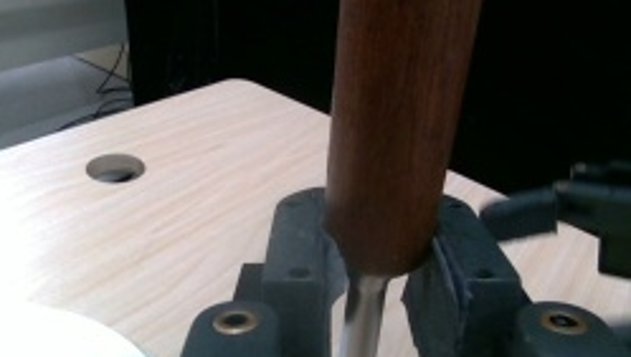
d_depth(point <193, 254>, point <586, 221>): 13.8 centimeters
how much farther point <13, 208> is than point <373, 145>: 33.2 centimeters
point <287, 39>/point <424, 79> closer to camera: Point <424, 79>
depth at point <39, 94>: 195.1 centimeters
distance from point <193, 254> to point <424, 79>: 35.1 centimeters
